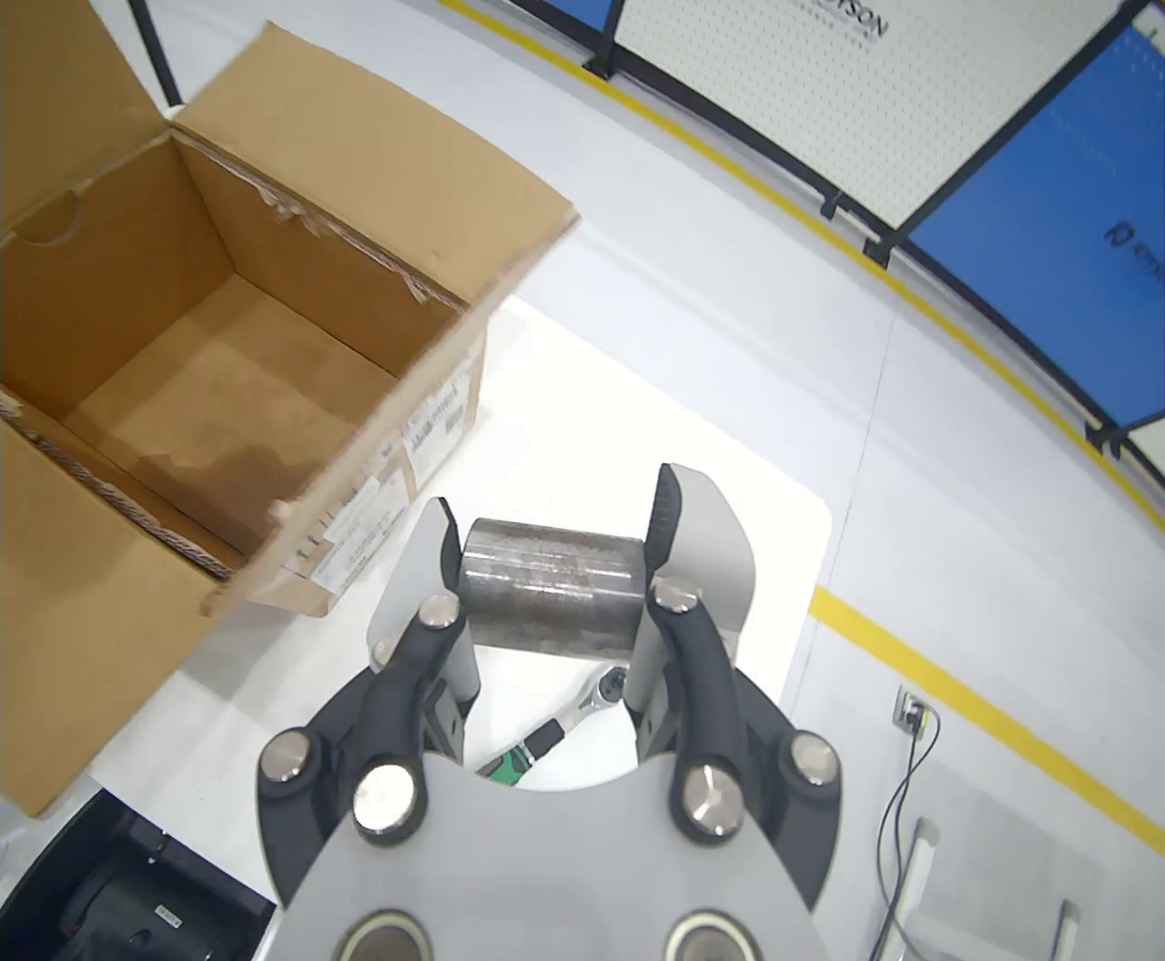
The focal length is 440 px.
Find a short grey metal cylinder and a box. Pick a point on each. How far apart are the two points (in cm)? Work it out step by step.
Short grey metal cylinder: pixel (535, 589), depth ≈ 11.0 cm
Box: pixel (248, 301), depth ≈ 42.5 cm
Difference across the image ≈ 37.4 cm
Depth difference = 42.5 − 11.0 = 31.5 cm
Straight-line distance = √(difference across the image² + depth difference²) = √(37.4² + 31.5²) = 48.9 cm
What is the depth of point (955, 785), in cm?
110.4
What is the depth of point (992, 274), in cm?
172.5
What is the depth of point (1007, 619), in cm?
136.8
